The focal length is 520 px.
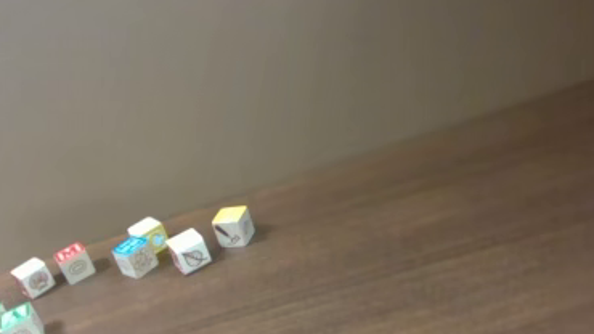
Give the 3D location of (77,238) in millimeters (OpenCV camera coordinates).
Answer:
(-271, 88, 613)

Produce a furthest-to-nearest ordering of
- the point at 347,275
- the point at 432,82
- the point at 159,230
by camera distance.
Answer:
the point at 432,82 → the point at 159,230 → the point at 347,275

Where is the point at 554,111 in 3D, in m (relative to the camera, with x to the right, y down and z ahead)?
(0.287, -0.060, 0.625)

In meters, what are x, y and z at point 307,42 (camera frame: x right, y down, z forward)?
(0.009, -0.135, 0.591)

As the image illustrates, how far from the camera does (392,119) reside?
644 millimetres

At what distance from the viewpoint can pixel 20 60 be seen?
533mm

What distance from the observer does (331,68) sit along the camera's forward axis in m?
0.607

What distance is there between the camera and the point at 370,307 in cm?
38.8

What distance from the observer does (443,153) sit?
598 mm

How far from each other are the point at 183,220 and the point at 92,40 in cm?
22.4

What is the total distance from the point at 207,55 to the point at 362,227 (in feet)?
0.819

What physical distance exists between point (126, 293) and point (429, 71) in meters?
0.419

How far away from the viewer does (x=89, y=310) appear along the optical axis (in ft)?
1.565

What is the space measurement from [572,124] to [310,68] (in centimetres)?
28.2

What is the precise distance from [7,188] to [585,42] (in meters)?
0.696

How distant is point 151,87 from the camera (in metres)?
0.572

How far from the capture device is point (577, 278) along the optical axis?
14.52 inches

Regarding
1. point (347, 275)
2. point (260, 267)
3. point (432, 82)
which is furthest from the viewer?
point (432, 82)

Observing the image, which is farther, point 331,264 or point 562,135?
point 562,135

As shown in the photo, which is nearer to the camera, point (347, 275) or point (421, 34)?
point (347, 275)

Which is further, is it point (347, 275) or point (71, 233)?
point (71, 233)

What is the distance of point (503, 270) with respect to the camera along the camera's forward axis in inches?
15.48

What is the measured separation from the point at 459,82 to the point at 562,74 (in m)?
0.128
